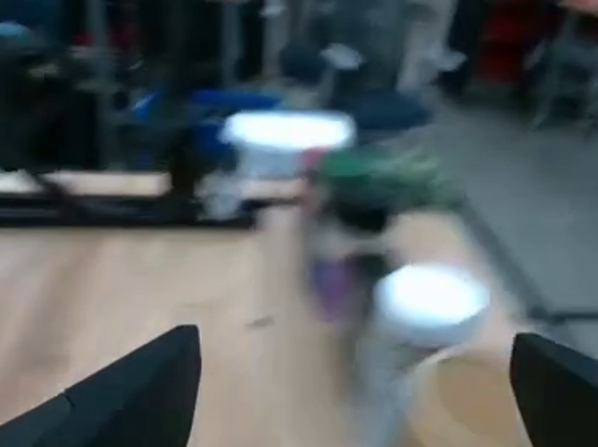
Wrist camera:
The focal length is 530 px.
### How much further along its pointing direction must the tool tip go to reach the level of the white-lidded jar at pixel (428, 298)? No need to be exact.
13 centimeters forward.

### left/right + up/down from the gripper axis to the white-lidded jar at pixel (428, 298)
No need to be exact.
4 centimeters right; 5 centimeters down.

